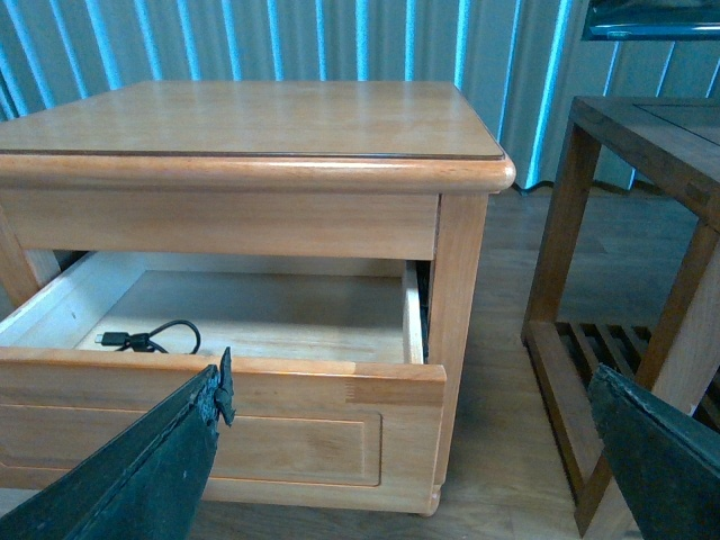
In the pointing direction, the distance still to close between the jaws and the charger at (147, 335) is 0.276 m.
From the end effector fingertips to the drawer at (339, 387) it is 0.183 m.
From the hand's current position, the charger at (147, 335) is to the left.
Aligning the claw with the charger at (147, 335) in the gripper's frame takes 0.220 m to the left and 0.203 m down.
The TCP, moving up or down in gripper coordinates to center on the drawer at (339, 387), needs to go 0.128 m down.
